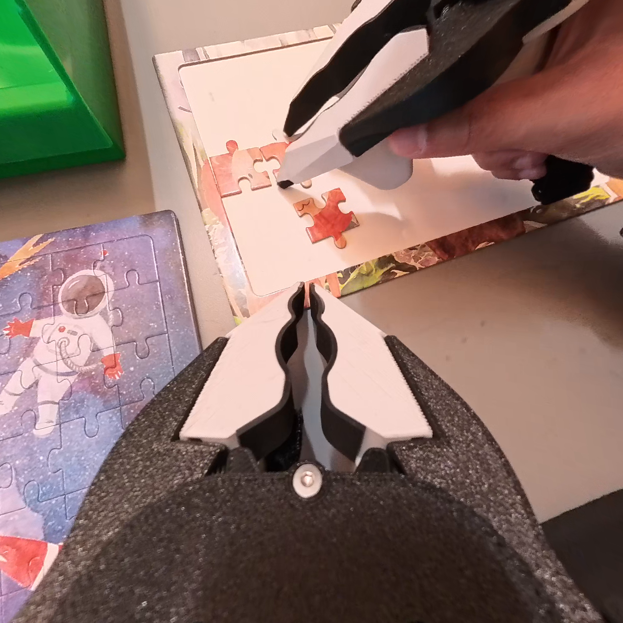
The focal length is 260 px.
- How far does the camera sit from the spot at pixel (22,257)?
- 5.8 inches or so.
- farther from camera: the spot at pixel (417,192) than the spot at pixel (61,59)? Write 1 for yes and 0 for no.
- 1
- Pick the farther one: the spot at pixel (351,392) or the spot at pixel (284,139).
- The spot at pixel (284,139) is further away.
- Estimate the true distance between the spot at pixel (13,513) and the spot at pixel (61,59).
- Roughly 7.8 inches.
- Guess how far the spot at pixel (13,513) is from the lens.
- Somewhere near 4.6 inches.
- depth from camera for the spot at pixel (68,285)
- That's 5.7 inches.
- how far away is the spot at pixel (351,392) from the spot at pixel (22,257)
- Approximately 7.7 inches.
